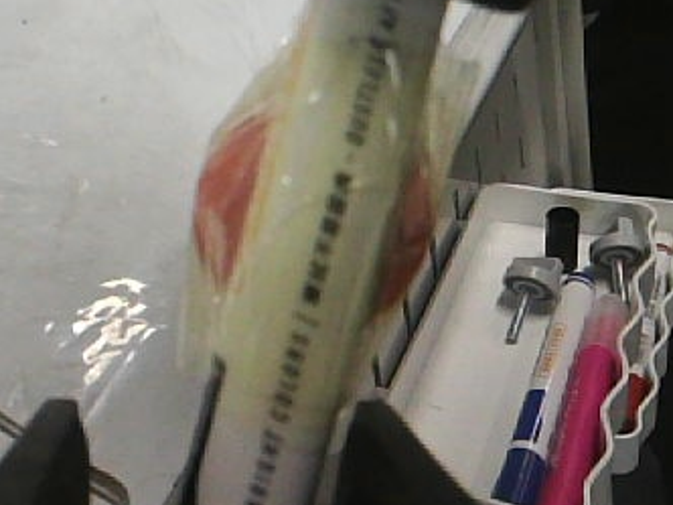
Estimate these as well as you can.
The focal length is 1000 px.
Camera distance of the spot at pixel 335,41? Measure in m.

0.102 metres, roughly.

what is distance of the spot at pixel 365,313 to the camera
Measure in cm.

Depth: 10.8 centimetres.

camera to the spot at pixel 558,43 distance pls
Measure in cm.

Roughly 63.7 centimetres from the viewpoint.

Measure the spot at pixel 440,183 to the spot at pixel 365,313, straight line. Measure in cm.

Close to 2.3 centimetres.

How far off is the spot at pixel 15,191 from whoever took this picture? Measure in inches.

Depth: 8.8 inches.

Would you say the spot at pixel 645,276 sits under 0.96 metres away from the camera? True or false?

true

